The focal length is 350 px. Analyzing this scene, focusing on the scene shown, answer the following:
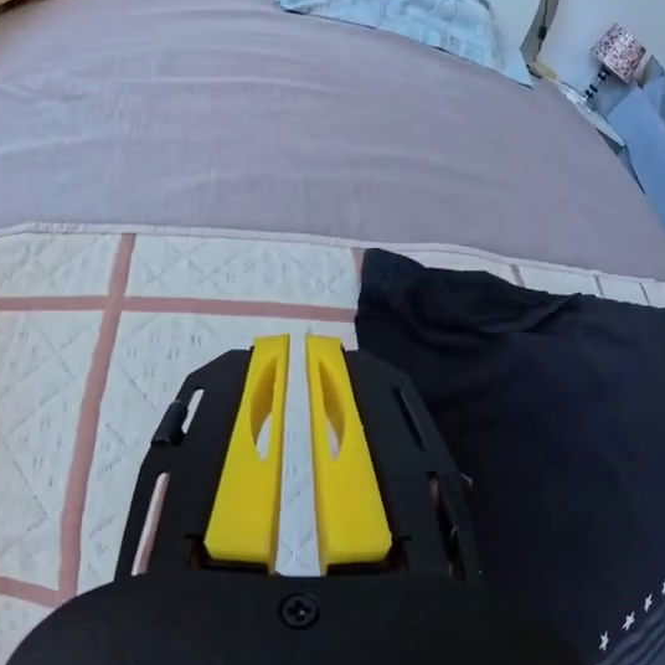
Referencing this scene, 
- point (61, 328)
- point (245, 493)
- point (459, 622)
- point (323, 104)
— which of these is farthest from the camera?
point (323, 104)

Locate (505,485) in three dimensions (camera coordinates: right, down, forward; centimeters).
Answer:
(13.6, 11.5, 23.8)

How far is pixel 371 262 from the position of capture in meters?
0.30

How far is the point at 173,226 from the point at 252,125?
18.7 centimetres

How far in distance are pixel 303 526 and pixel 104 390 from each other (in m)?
0.15

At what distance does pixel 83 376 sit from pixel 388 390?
0.20 meters

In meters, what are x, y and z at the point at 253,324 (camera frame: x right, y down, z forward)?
(-0.056, -0.006, 0.244)

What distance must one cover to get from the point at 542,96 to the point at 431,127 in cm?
88.2

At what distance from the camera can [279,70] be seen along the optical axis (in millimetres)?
457

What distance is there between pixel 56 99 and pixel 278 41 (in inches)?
16.48

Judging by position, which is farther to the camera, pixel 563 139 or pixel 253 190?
pixel 563 139

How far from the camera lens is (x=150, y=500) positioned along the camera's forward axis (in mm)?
63

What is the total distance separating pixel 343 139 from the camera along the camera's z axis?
1.295ft

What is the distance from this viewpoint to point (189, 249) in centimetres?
25.8

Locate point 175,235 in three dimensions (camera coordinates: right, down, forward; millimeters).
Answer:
(-127, -82, 261)

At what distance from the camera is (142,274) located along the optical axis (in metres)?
0.24

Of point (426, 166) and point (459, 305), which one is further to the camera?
point (426, 166)

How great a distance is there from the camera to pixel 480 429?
0.831ft

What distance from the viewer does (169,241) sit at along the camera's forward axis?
0.26m

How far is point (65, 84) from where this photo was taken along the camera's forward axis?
331mm

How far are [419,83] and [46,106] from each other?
0.64 meters

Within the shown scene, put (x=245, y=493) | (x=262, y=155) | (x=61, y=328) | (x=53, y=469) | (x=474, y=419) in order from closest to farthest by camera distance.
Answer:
(x=245, y=493) < (x=53, y=469) < (x=61, y=328) < (x=474, y=419) < (x=262, y=155)

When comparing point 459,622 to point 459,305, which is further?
point 459,305
